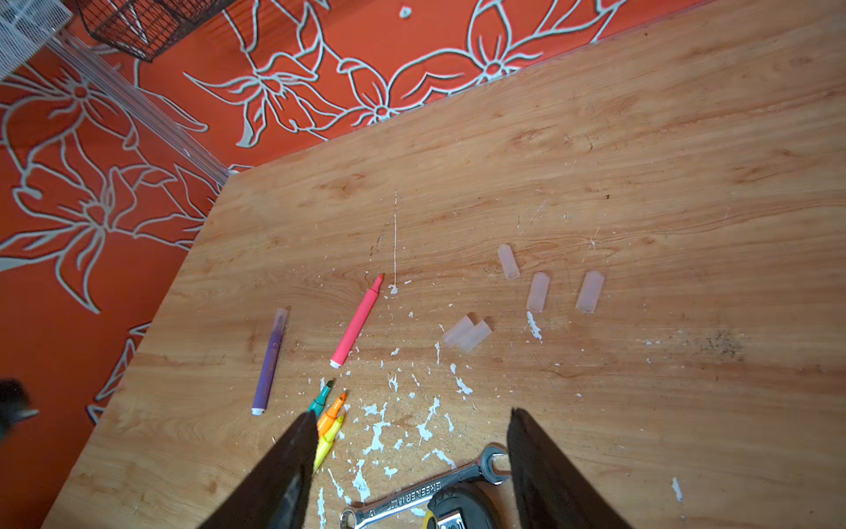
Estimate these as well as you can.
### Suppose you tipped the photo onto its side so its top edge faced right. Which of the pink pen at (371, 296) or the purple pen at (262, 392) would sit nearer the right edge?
the pink pen

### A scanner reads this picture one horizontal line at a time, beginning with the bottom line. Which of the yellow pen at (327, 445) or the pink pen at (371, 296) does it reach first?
the yellow pen

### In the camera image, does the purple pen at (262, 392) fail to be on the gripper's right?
yes

